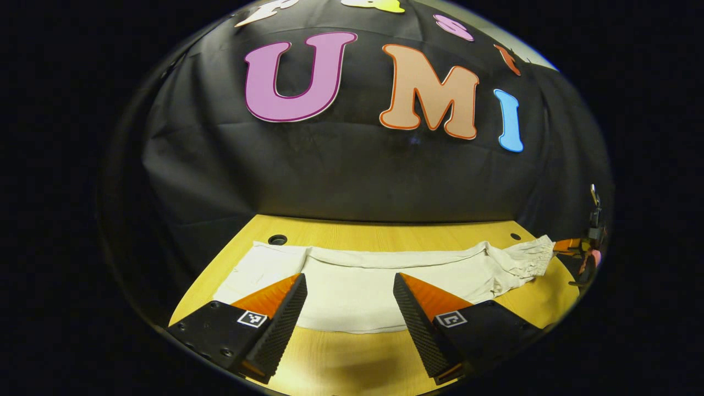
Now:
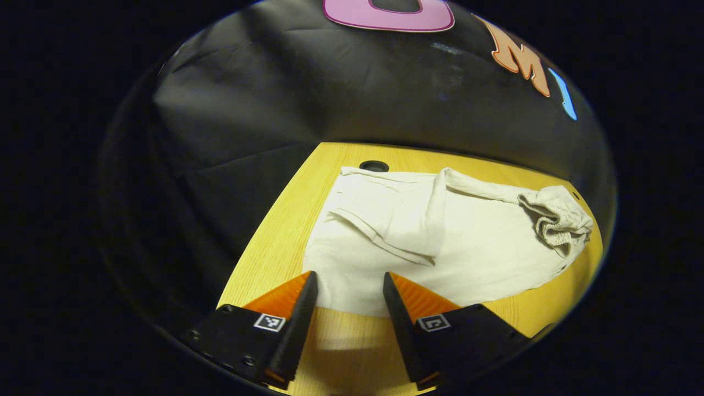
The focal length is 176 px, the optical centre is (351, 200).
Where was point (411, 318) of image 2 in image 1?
on the gripper
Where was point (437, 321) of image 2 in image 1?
on the gripper
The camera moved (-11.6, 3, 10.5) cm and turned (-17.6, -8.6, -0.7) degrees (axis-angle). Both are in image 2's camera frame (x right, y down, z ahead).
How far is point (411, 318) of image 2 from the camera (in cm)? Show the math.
In image 1: it moves with the camera, so can't triangulate
Depth ≈ 6.3 cm
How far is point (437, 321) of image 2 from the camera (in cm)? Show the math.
In image 1: it moves with the camera, so can't triangulate
Depth ≈ 5.1 cm
